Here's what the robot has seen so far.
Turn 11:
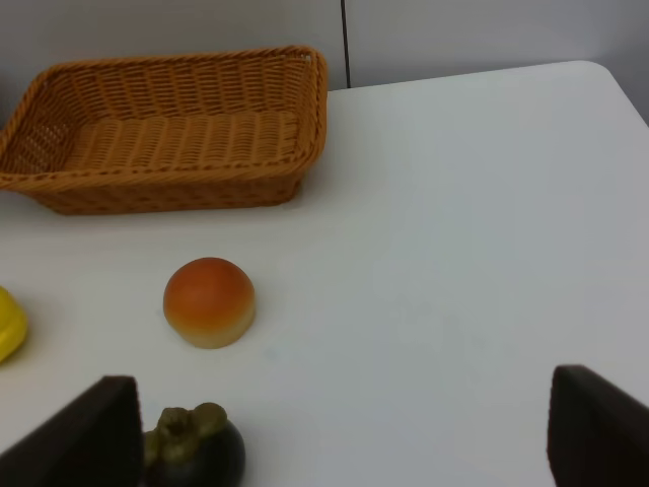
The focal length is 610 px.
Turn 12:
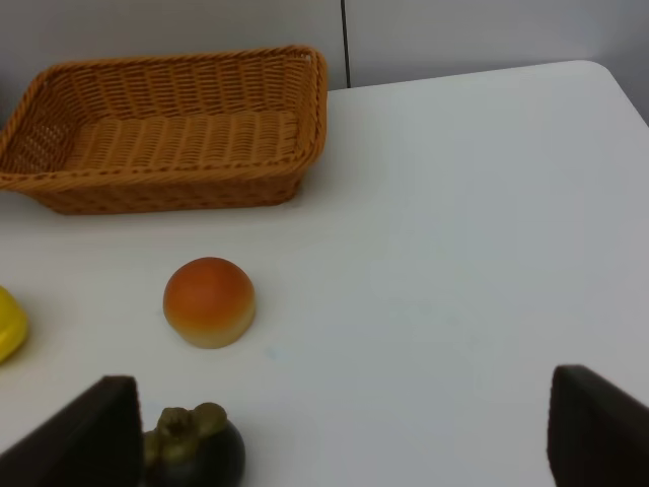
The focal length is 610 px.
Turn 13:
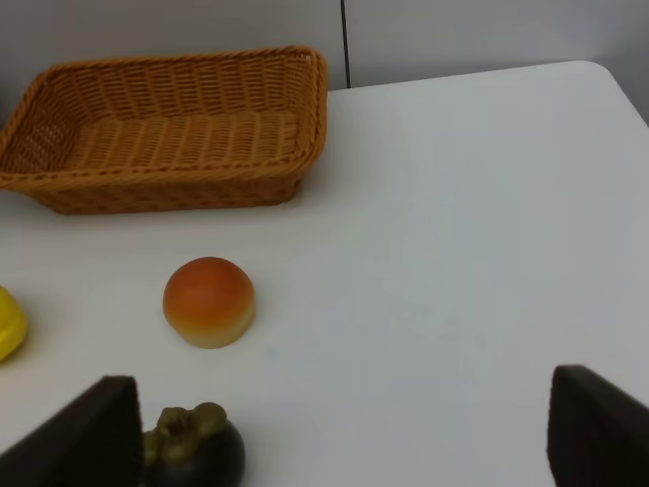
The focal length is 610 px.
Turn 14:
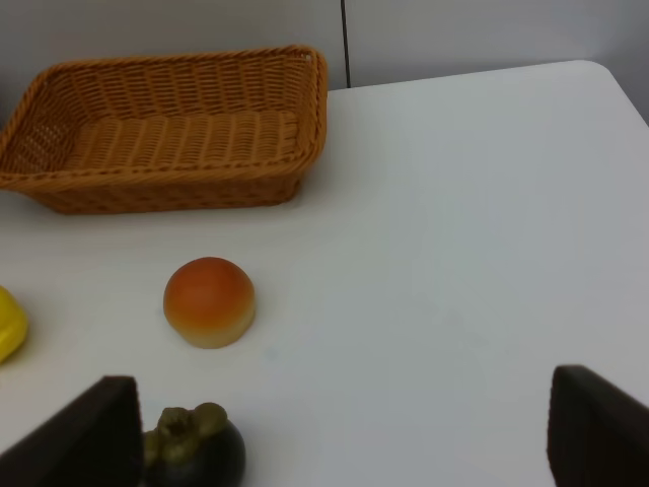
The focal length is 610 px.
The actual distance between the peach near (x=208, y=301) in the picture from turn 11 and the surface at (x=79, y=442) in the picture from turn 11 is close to 13.3 inches.
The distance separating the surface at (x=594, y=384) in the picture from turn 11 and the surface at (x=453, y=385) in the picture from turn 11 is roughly 12.7 inches.
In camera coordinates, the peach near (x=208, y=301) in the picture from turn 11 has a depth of 16.8 inches.
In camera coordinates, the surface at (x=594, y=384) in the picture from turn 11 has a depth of 4.2 inches.
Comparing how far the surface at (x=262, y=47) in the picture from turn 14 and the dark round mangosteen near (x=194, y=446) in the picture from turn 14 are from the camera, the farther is the surface at (x=262, y=47) in the picture from turn 14.
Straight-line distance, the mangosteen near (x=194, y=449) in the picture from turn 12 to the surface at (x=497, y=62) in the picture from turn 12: 22.1 inches.
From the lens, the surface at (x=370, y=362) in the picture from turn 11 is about 17.1 inches away.
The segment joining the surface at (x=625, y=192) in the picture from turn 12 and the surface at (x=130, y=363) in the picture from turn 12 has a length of 16.9 inches.
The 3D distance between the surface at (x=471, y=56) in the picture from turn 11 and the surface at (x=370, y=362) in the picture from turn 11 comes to 16.7 inches.
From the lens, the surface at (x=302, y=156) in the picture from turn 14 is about 20.1 inches away.
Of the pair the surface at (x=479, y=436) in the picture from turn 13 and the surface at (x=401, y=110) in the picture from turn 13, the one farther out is the surface at (x=401, y=110) in the picture from turn 13.
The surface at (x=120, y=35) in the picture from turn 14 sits 26.8 inches from the camera.
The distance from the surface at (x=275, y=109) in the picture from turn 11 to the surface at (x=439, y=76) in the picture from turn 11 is 8.0 inches.
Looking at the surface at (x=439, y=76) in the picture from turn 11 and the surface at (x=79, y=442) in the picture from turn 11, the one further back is the surface at (x=439, y=76) in the picture from turn 11.
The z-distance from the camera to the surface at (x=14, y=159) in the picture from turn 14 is 22.1 inches.
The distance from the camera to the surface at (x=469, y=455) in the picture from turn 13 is 15.1 inches.
